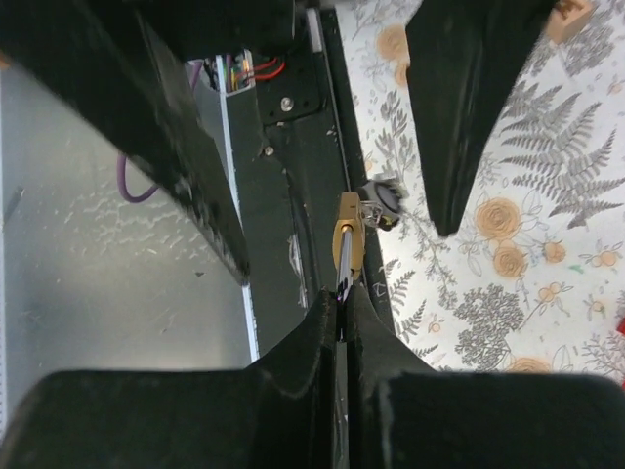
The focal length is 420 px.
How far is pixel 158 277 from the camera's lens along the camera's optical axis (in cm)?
49.2

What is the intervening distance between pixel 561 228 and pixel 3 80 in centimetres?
73.7

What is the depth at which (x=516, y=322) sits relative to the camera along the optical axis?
364 millimetres

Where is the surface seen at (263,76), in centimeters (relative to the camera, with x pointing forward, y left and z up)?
(47.5, 5.4, 17.5)

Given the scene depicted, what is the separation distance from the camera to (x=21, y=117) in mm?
602

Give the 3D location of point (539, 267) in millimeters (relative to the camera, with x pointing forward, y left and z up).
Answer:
(364, -205, -29)

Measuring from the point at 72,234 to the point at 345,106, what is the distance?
37.0 centimetres

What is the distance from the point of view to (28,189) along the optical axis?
57.8 cm

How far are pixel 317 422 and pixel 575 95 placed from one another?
0.433m

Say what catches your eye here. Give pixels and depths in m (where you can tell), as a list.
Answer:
- key (382, 200)
- little gold lock (348, 227): 0.167 m

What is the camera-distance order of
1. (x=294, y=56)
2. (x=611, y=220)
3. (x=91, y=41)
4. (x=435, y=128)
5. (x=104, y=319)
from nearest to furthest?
(x=91, y=41)
(x=435, y=128)
(x=611, y=220)
(x=294, y=56)
(x=104, y=319)

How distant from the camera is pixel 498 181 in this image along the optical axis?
0.386 meters

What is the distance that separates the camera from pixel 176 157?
0.107 m

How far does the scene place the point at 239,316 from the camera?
452 mm

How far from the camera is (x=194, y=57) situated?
14.0 centimetres

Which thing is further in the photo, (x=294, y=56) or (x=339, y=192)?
(x=294, y=56)

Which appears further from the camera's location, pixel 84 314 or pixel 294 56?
pixel 84 314

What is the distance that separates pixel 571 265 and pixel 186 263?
391 mm
